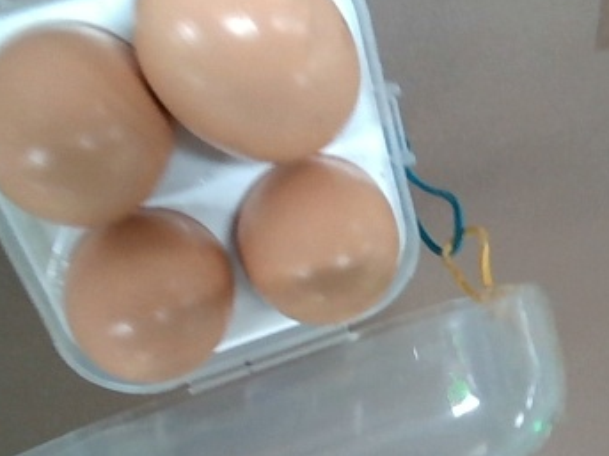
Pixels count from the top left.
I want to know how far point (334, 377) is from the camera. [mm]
200mm.
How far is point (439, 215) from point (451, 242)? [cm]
1.1cm.
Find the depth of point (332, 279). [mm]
167mm.
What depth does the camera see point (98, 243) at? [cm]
17.1cm.
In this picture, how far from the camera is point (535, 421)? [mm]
205mm.
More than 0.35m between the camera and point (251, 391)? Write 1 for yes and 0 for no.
0
